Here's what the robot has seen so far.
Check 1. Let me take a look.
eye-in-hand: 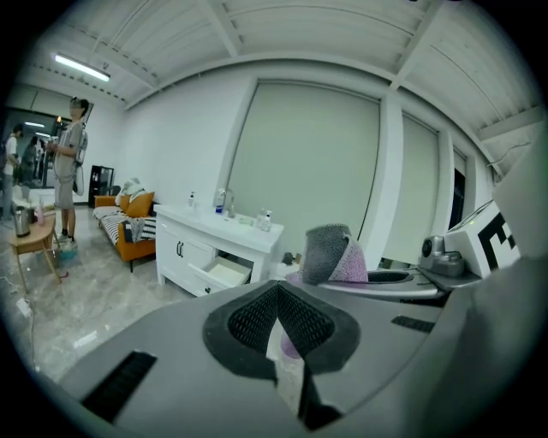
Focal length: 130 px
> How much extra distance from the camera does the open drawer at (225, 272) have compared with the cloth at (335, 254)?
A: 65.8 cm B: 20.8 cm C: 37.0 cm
A
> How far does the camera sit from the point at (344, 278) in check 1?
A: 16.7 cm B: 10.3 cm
B
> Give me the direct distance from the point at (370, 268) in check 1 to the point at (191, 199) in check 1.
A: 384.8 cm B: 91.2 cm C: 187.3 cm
C
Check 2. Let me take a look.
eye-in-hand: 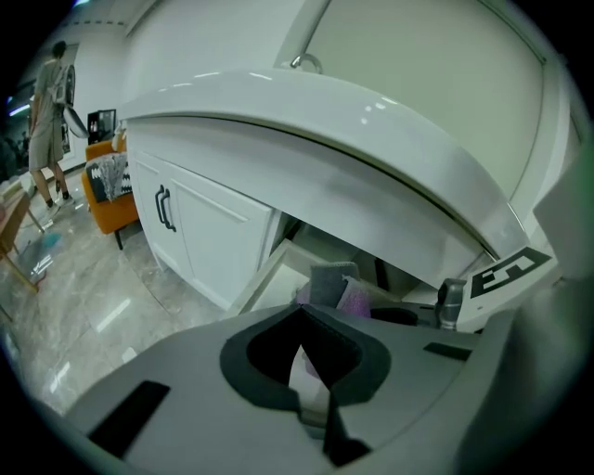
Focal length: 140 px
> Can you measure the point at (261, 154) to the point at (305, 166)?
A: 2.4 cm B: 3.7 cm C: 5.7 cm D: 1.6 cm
C
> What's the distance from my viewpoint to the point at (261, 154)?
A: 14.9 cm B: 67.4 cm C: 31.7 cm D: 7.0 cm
A
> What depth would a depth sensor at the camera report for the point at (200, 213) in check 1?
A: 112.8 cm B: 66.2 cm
A
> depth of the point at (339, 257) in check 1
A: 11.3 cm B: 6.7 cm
A
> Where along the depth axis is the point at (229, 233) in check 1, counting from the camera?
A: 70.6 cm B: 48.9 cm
A
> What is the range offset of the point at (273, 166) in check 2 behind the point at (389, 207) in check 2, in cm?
2.1 cm.
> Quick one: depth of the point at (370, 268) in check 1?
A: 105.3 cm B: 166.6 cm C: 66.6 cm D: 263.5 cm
A
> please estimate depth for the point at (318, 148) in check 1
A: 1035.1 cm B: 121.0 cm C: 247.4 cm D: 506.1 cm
B
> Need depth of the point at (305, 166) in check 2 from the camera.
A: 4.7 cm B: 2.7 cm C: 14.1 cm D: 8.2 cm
C
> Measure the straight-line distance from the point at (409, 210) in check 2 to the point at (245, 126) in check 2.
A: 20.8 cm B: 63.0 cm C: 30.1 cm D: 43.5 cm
A
